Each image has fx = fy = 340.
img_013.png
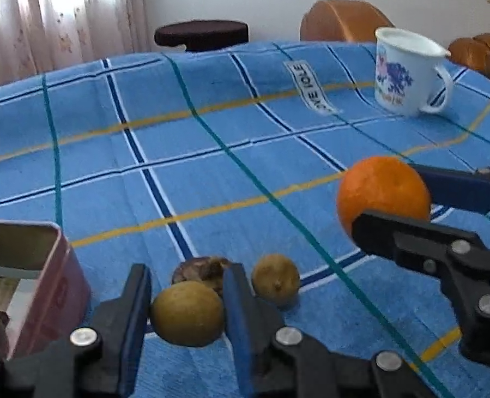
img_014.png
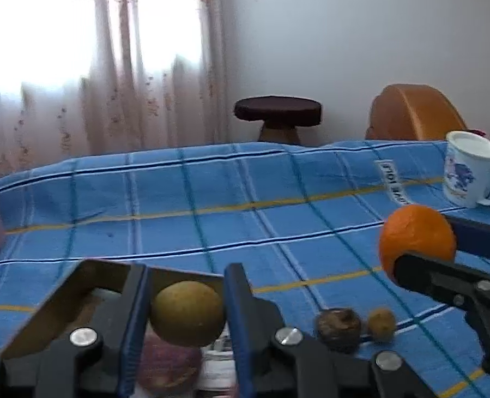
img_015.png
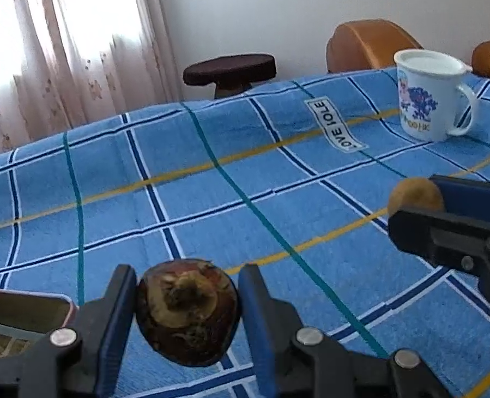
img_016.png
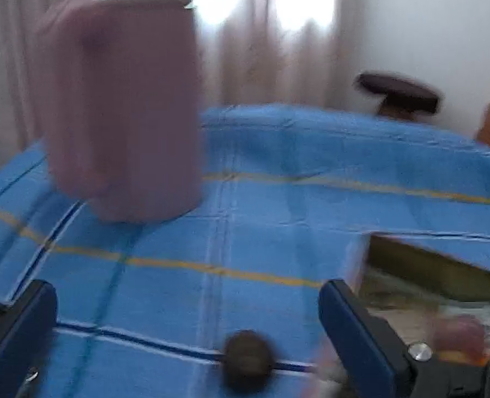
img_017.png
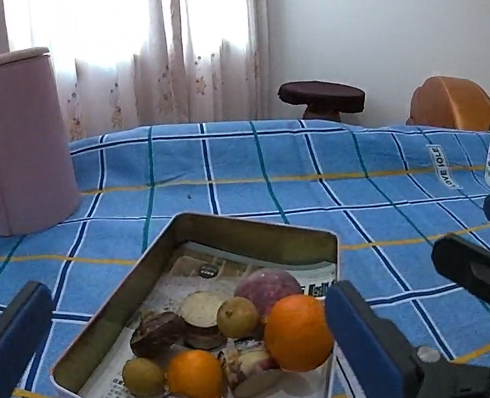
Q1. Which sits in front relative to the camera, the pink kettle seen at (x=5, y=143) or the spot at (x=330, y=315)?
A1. The spot at (x=330, y=315)

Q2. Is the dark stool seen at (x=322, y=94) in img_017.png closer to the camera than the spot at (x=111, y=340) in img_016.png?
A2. No

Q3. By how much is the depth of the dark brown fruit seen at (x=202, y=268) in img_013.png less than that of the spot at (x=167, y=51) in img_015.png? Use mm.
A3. 2035 mm

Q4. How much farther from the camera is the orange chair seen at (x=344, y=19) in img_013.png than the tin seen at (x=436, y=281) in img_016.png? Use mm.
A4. 967 mm

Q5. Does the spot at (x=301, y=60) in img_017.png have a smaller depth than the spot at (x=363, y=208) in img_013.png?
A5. No

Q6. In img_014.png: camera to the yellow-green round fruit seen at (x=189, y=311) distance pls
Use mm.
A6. 106 mm

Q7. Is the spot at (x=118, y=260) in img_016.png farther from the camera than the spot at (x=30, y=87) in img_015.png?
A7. No

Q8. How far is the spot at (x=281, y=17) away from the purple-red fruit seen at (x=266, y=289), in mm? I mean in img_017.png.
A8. 2646 mm

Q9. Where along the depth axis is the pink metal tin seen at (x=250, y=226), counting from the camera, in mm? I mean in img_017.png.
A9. 295 mm

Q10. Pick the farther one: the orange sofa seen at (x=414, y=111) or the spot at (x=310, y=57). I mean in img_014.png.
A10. The spot at (x=310, y=57)

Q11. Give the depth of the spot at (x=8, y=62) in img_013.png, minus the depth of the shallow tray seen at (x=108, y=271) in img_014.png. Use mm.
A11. 737 mm

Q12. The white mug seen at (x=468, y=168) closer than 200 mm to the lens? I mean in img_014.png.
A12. No

